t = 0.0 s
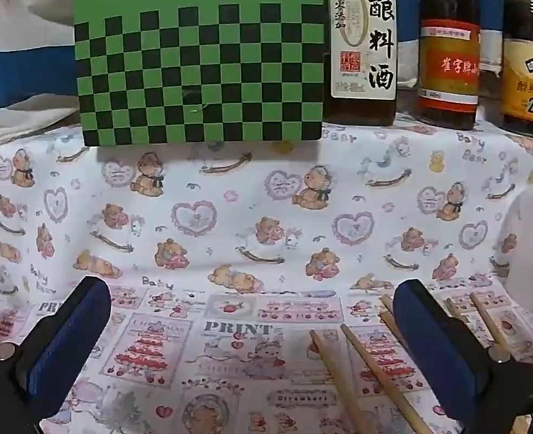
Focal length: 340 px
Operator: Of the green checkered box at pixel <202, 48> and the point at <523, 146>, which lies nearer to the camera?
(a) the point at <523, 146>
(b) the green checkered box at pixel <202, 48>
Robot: (b) the green checkered box at pixel <202, 48>
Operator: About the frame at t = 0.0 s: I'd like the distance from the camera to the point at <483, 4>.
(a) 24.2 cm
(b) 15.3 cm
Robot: (a) 24.2 cm
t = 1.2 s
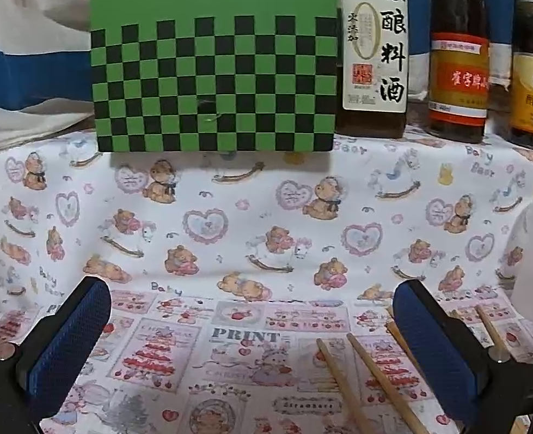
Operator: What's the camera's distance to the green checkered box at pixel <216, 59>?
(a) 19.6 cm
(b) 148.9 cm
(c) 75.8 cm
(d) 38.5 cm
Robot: (a) 19.6 cm
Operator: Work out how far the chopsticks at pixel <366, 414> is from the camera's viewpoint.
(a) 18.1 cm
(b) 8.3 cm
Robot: (a) 18.1 cm
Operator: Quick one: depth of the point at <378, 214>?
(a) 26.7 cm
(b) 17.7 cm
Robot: (a) 26.7 cm
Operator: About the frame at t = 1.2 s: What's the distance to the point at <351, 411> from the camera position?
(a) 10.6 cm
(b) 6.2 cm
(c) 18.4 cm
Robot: (c) 18.4 cm
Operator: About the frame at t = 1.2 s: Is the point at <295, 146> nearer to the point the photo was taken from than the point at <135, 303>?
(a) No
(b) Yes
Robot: (b) Yes
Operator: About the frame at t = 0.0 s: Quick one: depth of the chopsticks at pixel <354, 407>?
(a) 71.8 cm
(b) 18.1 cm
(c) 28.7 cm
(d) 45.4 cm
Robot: (b) 18.1 cm
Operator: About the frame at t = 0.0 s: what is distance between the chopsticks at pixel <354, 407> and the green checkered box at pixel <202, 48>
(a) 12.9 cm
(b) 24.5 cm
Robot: (b) 24.5 cm
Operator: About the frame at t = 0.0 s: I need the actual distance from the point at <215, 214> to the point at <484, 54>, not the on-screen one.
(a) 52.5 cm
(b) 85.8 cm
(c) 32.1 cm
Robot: (c) 32.1 cm
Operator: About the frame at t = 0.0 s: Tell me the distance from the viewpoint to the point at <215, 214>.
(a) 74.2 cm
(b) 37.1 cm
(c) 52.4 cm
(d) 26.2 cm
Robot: (d) 26.2 cm
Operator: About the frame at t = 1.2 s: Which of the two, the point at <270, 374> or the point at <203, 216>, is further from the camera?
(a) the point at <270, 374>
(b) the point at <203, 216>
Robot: (b) the point at <203, 216>
